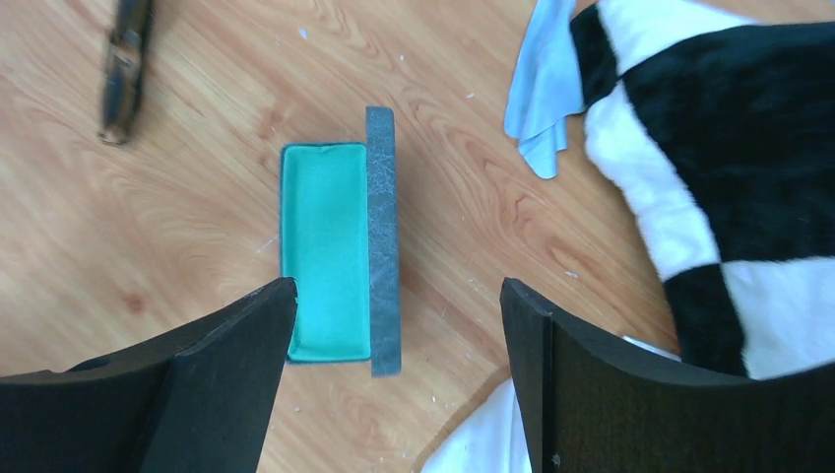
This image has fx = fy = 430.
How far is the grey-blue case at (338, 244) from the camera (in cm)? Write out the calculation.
Physical span ≈ 16.2 cm
Opposite edges: (335, 143), (342, 362)
Span in pixels = √((342 - 335)² + (362 - 143)²) = 219 px
Distance = focal length × physical span / span in pixels = 430 × 16.2 / 219 = 31.8 cm
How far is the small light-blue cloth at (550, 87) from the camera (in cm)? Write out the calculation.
Physical span ≈ 5.6 cm
Opposite edges: (512, 80), (582, 94)
Span in pixels = √((582 - 512)² + (94 - 80)²) = 71 px
Distance = focal length × physical span / span in pixels = 430 × 5.6 / 71 = 33.9 cm
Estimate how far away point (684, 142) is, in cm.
25.4
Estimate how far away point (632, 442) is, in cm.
6.2
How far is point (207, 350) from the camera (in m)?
0.09
